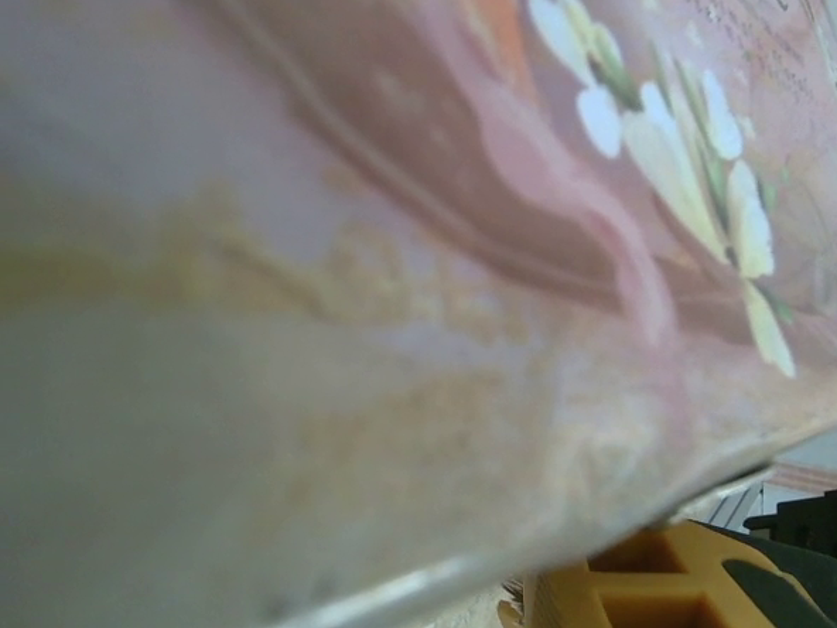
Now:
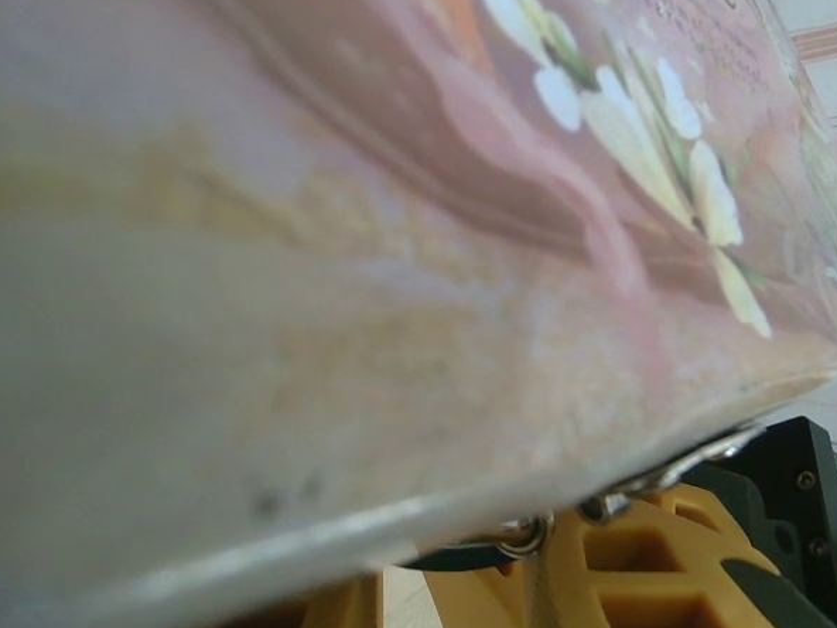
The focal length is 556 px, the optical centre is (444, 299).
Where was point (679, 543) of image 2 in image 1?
on the gripper
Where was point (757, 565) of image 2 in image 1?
on the gripper
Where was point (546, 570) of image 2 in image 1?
on the gripper
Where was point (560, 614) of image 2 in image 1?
on the gripper
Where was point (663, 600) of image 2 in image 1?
on the gripper
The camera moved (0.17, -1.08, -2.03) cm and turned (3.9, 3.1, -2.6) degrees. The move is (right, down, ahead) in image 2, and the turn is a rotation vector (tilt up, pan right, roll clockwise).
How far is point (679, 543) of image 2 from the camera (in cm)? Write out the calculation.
Same point in image 1: it moves with the camera, so can't triangulate
Estimated depth: about 6.5 cm
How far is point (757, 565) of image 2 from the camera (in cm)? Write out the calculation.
Same point in image 1: it moves with the camera, so can't triangulate
Estimated depth: about 6.3 cm
